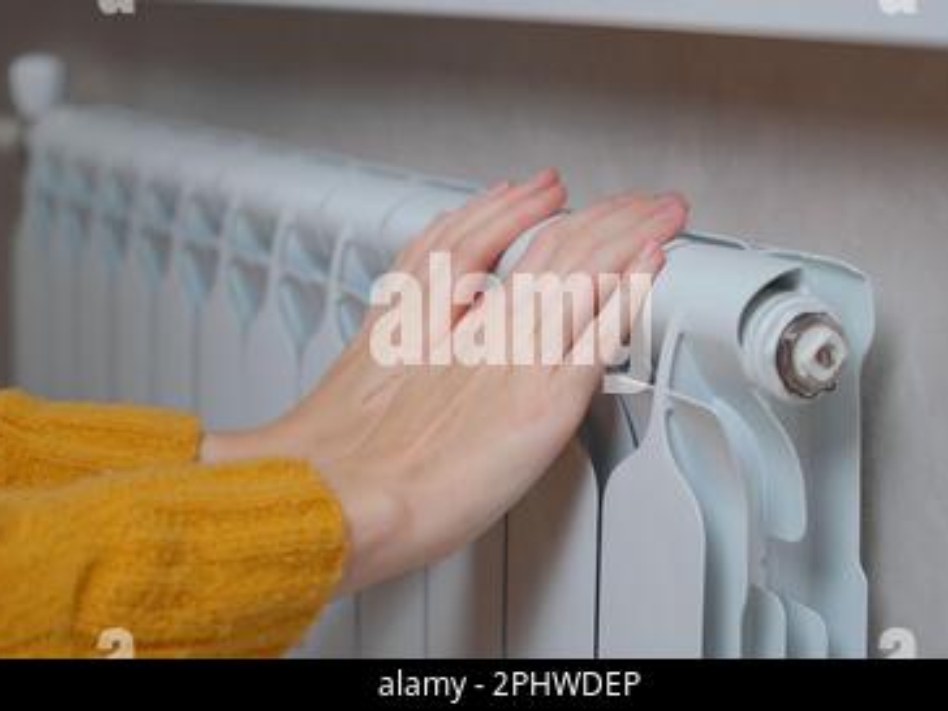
**Question:** What is the distance between the camera and the radiator valve @ (795, 347)? No need to be exact.
**Answer:** roughly 108 centimeters

**Question:** Could you work out the distance between the white radiator @ (608, 514) and the radiator valve @ (795, 347)? No need to be exact.
**Answer:** roughly 13 centimeters

**Question:** In this image, which is closer: the spot at pixel (863, 6) or the spot at pixel (69, 233)?
**Answer:** the spot at pixel (863, 6)

**Question:** Tell me the distance between the spot at pixel (69, 233) and the spot at pixel (863, 6). No need to be exact.
**Answer:** roughly 70 centimeters

**Question:** Can you tell how far the white radiator @ (608, 514) is from the camera? No need to be exact.
**Answer:** roughly 116 centimeters

**Question:** From the viewpoint of this shot, is the spot at pixel (342, 550) under 50 centimeters away? Write 1 for yes and 0 for no.
**Answer:** 0

**Question:** Where along the depth axis is the spot at pixel (248, 579), counting from the camera? No need to be exact.
**Answer:** roughly 109 centimeters

